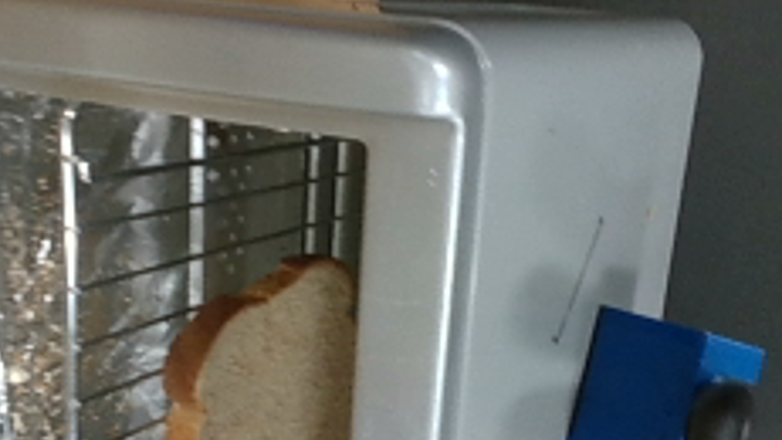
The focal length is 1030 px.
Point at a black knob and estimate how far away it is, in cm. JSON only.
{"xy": [722, 421], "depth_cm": 25.6}
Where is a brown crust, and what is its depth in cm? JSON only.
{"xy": [191, 350], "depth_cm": 34.0}
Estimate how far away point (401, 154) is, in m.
0.252
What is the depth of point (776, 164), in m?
0.534
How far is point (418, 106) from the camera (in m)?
0.244
